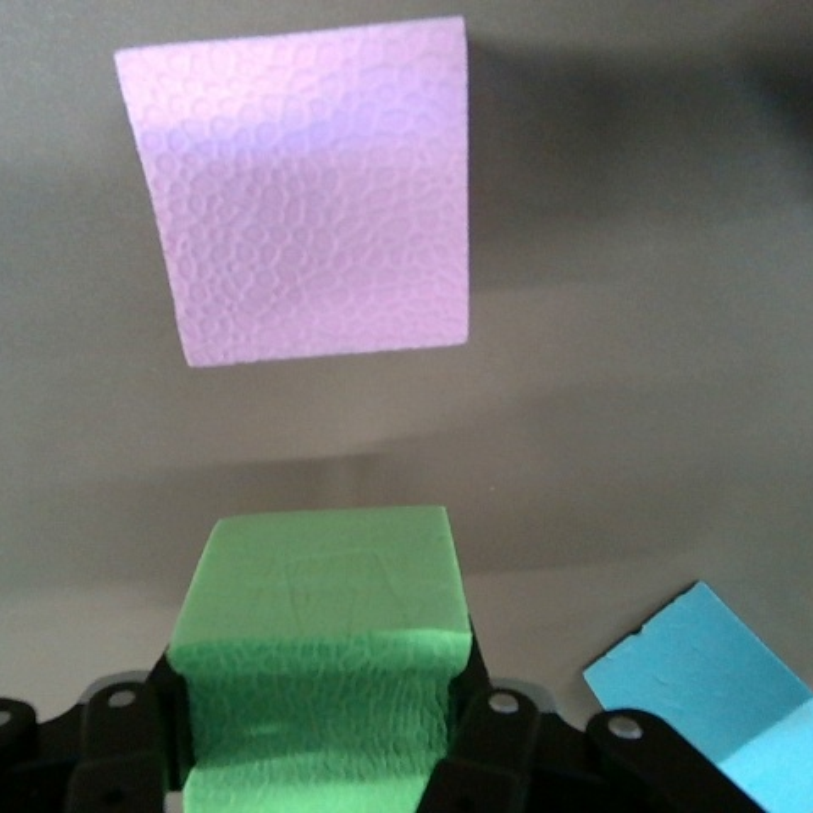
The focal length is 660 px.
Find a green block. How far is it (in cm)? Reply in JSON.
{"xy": [322, 639], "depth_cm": 12.3}
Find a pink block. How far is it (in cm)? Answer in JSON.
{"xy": [304, 156], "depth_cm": 11.3}
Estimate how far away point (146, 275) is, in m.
0.19
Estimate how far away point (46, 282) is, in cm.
18.9
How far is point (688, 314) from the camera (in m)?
0.20
